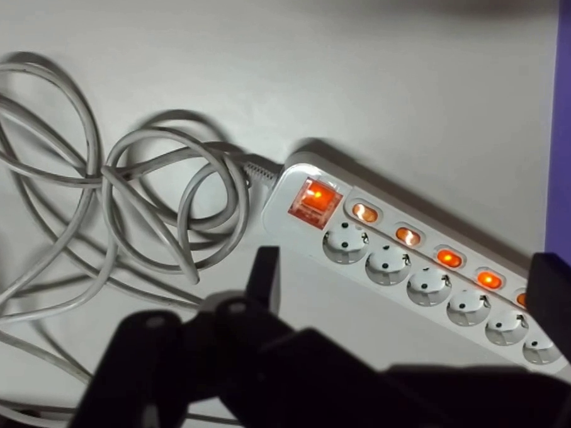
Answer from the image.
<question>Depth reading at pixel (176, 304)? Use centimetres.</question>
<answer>46.3</answer>
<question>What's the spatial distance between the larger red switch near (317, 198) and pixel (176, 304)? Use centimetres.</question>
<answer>18.9</answer>
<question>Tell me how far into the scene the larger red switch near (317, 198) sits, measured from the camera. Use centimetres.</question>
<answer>37.6</answer>
